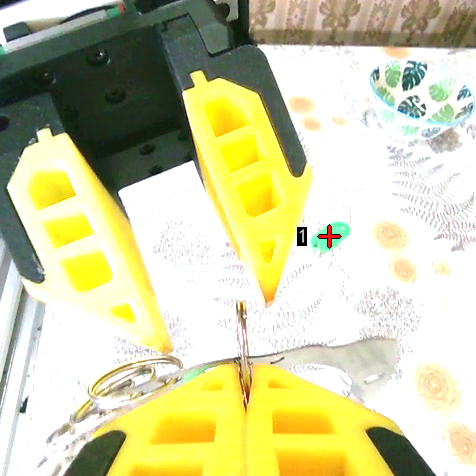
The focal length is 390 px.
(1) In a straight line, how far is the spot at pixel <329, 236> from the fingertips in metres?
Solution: 0.301
